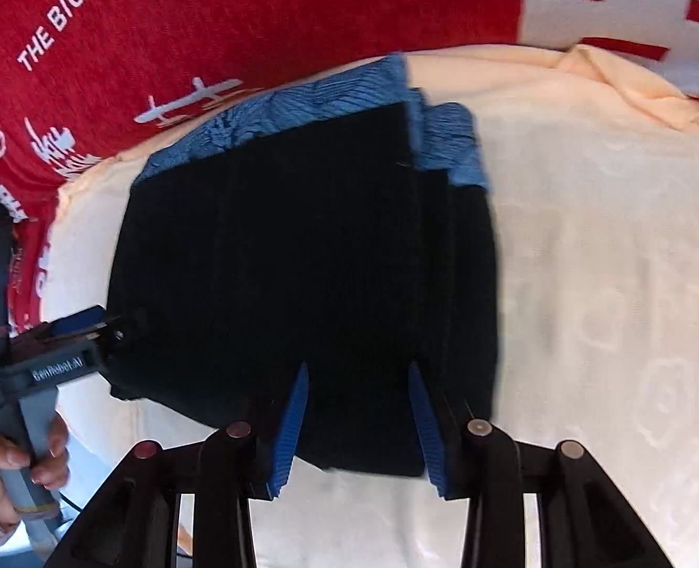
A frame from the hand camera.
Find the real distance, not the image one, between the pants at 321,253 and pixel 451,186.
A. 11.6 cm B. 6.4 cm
B
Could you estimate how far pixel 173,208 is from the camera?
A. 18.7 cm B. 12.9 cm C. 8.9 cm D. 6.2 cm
A
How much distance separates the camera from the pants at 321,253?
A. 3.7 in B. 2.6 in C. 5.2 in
C
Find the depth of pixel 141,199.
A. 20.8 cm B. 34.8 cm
A
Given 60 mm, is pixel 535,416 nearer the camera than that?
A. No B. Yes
A
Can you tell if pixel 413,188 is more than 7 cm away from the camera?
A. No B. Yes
B
